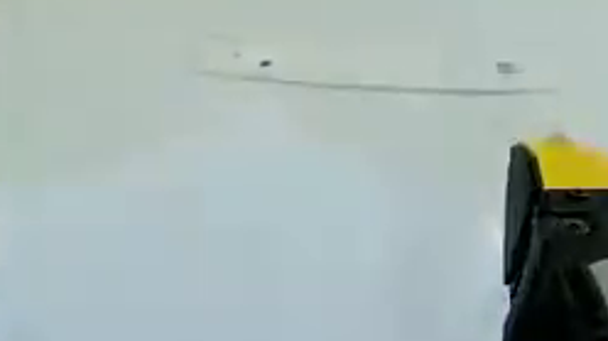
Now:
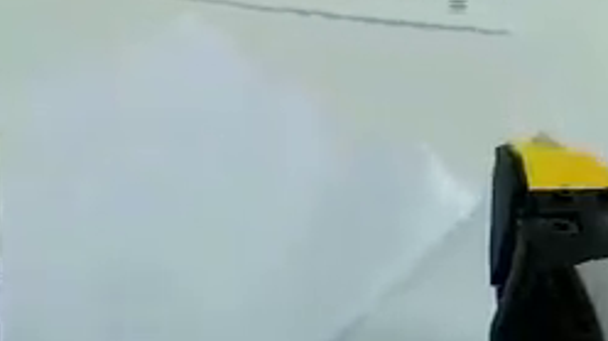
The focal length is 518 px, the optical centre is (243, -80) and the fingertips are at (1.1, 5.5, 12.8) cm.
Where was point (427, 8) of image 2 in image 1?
[476, 74]
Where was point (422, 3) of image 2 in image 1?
[470, 68]
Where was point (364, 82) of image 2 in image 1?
[420, 151]
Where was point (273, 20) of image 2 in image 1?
[325, 96]
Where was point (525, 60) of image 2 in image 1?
[570, 114]
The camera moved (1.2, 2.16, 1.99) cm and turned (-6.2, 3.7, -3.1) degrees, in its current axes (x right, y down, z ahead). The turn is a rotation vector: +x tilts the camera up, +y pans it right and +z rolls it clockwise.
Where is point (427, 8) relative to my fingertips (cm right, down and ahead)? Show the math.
In image 1: (476, 74)
Lens distortion: too large to triangulate
Depth ≈ 35.5 cm
Right of the camera ≈ 13.4 cm
Down from the camera ≈ 6.4 cm
Offset = (right, down, depth) - fingertips = (13.4, 6.4, 35.5) - (1.1, 5.5, 12.8) = (12.3, 0.9, 22.7) cm
Would the fingertips close on that exact spot? no
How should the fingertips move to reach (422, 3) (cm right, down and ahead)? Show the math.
In image 1: (470, 68)
Lens distortion: too large to triangulate
Depth ≈ 36.5 cm
Right of the camera ≈ 13.3 cm
Down from the camera ≈ 6.1 cm
Offset = (right, down, depth) - fingertips = (13.3, 6.1, 36.5) - (1.1, 5.5, 12.8) = (12.2, 0.6, 23.7) cm
Would the fingertips close on that exact spot? no
